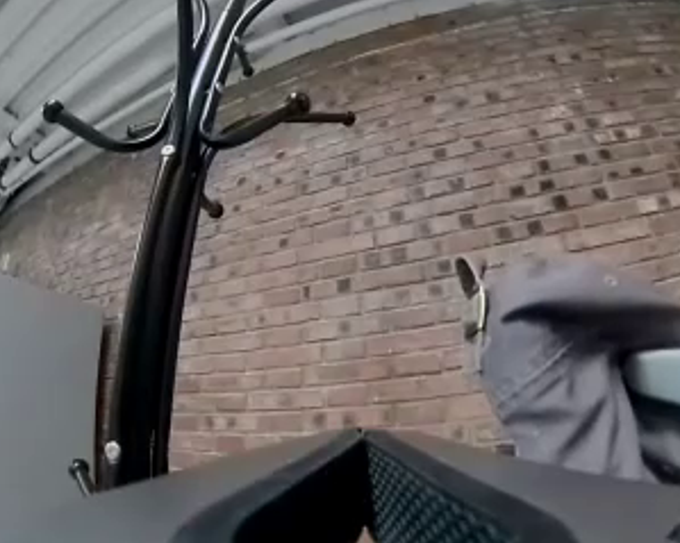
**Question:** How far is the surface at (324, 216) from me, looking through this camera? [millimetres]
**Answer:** 1066

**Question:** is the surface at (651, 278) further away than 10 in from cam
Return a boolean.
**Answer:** true

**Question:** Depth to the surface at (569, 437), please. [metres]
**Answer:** 0.129

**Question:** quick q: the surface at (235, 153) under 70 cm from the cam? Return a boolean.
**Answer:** false

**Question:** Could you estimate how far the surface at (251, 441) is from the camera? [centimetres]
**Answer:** 89.9

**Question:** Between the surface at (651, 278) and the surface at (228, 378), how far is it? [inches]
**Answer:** 47.3

